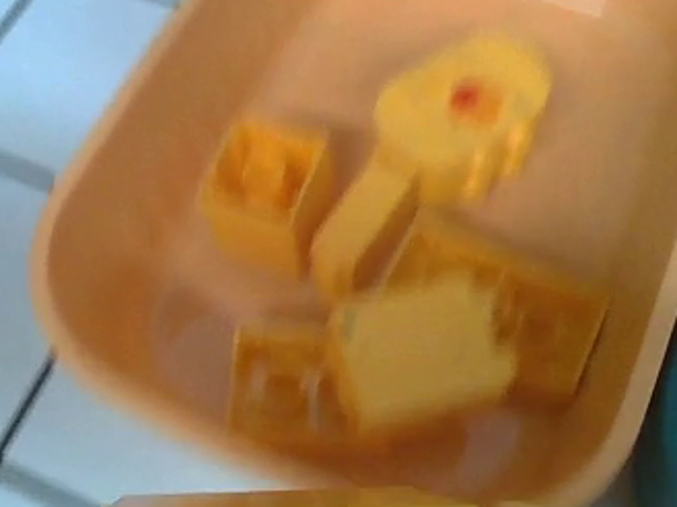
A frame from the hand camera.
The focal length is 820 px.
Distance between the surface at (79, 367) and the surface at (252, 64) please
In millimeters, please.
145 mm
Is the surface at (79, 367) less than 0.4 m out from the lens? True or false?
True
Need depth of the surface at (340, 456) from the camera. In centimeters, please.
24.2 cm
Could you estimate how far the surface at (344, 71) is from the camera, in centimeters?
31.9 cm
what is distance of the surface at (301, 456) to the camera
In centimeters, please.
24.1 cm
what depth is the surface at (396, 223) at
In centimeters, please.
26.3 cm
